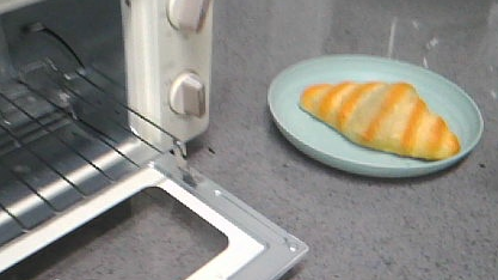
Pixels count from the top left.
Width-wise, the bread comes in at 66 mm.
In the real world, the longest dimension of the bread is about 144 mm.
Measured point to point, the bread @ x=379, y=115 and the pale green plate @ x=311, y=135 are 65 mm apart.
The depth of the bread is 537 mm.
